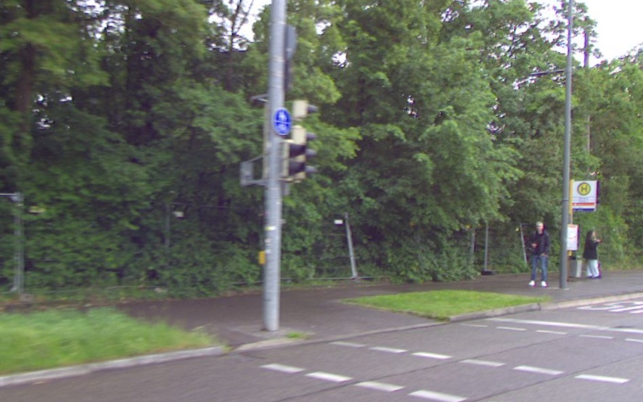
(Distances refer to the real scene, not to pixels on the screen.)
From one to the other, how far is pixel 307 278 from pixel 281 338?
8262 millimetres

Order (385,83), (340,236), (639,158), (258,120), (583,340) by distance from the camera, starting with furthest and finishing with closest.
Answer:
(639,158), (385,83), (340,236), (258,120), (583,340)

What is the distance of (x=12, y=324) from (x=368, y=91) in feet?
49.7

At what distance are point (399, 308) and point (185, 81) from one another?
22.0 feet

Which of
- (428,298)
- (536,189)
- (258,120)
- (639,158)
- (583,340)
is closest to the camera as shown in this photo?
(583,340)

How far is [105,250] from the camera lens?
14160mm

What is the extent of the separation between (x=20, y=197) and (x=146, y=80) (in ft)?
14.1

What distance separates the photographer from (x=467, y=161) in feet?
68.4

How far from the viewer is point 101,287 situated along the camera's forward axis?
13.9 metres

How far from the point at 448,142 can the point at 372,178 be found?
7.28 feet

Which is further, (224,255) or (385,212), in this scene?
(385,212)

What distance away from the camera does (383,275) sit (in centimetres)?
2203

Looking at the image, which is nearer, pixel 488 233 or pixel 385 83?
pixel 385 83

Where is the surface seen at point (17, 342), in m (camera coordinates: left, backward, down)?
(3.45, -7.73, 1.56)

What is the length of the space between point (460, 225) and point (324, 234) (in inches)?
160

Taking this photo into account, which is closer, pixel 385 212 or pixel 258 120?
pixel 258 120

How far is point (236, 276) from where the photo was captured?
57.5 feet

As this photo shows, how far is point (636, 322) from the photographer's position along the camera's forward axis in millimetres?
14287

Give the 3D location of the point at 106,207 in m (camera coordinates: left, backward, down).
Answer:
(4.40, -14.28, 0.12)

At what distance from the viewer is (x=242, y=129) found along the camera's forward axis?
1424 cm

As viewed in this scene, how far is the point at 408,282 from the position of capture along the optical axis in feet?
70.6

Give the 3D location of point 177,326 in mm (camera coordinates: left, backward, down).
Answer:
(1997, -9806, 1684)

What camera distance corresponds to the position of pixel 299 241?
18878mm
